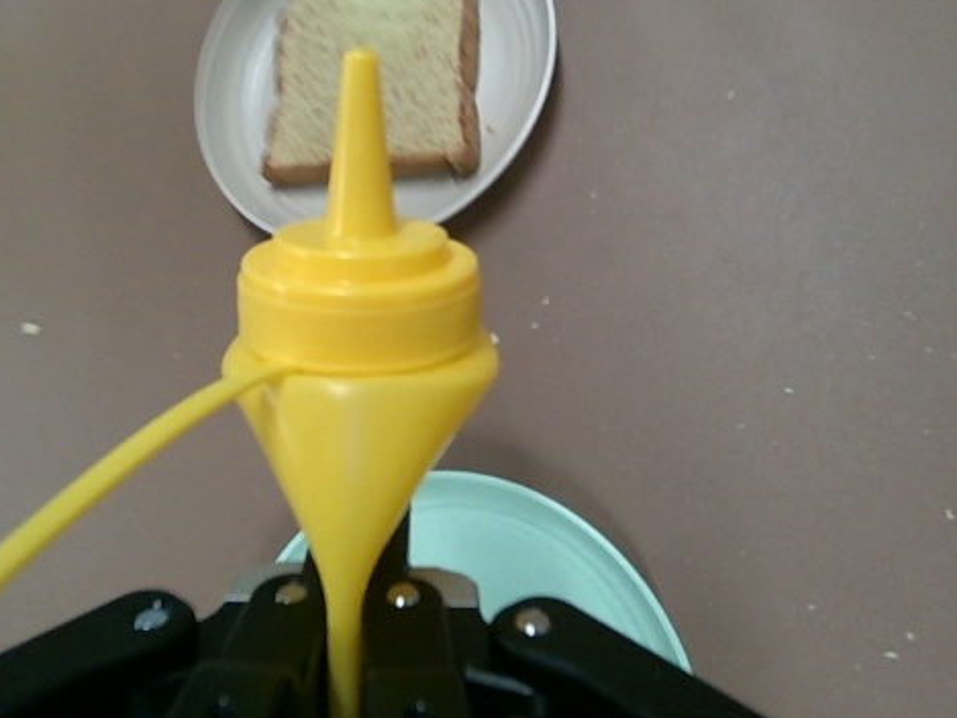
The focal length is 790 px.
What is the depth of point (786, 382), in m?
0.319
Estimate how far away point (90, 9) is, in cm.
52.1
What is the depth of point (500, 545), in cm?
32.9
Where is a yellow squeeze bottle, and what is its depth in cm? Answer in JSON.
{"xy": [362, 298], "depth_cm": 10.4}
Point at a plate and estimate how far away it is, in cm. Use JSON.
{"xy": [521, 37], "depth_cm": 38.8}
